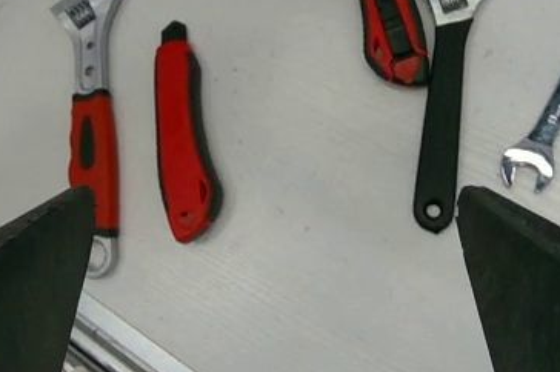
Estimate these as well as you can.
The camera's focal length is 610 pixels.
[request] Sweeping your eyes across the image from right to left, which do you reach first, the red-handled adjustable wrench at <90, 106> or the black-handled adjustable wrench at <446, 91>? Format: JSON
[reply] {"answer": "the black-handled adjustable wrench"}
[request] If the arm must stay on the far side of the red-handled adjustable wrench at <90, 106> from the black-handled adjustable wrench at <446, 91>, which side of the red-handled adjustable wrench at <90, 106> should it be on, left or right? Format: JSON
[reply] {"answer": "left"}
